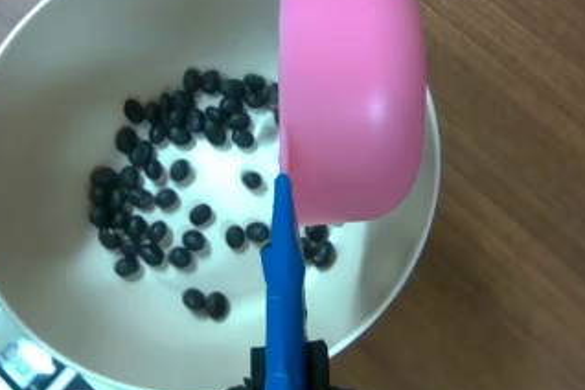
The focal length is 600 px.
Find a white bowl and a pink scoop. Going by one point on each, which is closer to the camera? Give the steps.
White bowl: pixel (168, 8), depth ≈ 24.7 cm
Pink scoop: pixel (352, 74), depth ≈ 13.2 cm
Depths: 13.2 < 24.7
Answer: pink scoop
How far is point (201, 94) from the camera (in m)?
0.276
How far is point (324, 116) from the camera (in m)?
0.134
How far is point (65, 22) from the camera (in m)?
0.232
